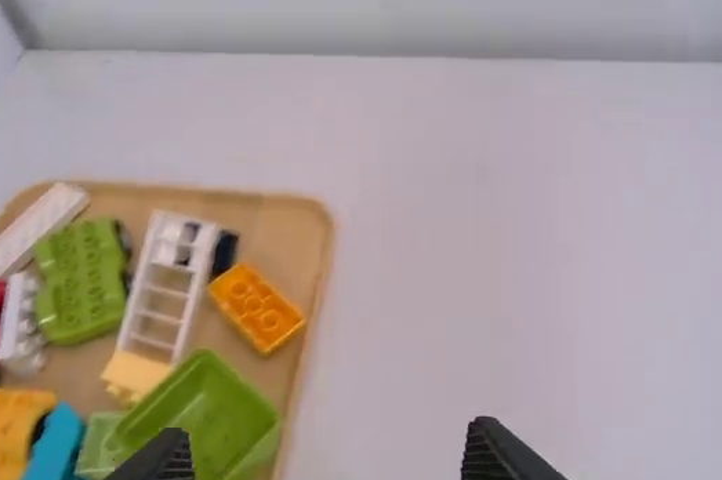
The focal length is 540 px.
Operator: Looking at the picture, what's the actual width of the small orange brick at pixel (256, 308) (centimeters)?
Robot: 3 centimeters
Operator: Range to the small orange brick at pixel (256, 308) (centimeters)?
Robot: 34 centimeters
